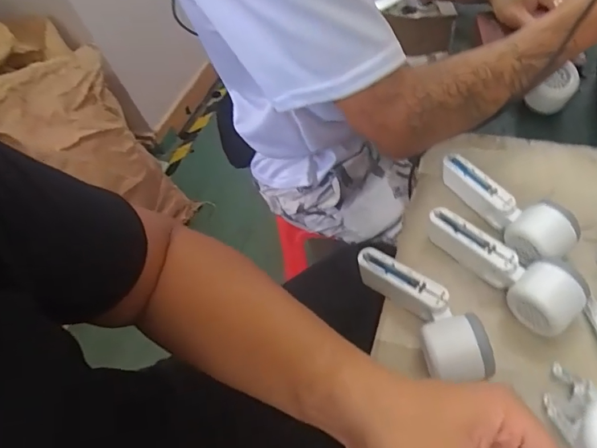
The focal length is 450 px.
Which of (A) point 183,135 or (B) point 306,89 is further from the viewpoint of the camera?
(A) point 183,135

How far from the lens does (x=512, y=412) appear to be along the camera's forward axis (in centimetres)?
24.1

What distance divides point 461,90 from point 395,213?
0.294 m

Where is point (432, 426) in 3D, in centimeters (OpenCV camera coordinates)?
(7.4, 11.0, 24.2)

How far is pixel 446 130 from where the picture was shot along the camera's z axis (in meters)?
0.473

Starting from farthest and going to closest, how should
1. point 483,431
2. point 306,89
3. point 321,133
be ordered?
point 321,133 > point 306,89 > point 483,431

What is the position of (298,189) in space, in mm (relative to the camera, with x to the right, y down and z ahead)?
(4, -58, 744)

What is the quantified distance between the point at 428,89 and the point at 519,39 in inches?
5.28

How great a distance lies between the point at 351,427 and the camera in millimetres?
266

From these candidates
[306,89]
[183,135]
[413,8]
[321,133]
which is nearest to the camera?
[306,89]

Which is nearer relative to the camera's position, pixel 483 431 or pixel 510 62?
pixel 483 431

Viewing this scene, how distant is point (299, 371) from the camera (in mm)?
296

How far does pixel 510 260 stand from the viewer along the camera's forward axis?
0.419m

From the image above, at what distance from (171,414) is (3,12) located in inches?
58.76

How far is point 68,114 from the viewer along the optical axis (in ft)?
3.635

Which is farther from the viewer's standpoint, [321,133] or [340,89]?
[321,133]

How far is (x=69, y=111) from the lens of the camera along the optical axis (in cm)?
110.7

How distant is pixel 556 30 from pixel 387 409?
435 mm

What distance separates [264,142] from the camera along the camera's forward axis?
0.698m

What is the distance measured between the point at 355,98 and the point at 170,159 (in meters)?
1.308

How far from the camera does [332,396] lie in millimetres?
277

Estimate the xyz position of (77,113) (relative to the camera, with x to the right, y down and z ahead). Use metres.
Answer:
(-0.509, -0.262, 1.107)

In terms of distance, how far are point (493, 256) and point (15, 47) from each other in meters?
1.357
